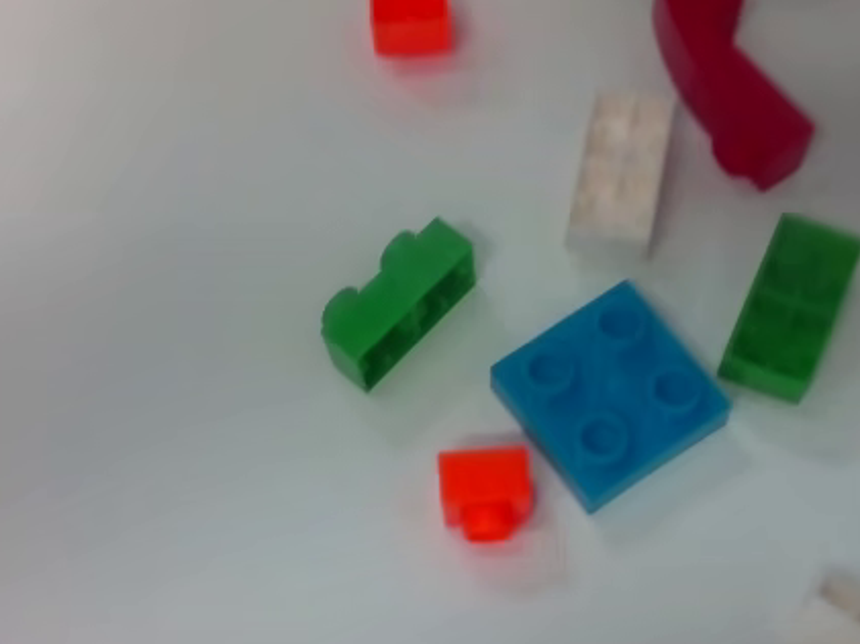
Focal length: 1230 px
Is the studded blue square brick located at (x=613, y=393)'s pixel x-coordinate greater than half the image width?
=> yes
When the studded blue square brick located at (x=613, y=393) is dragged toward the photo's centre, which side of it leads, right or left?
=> left
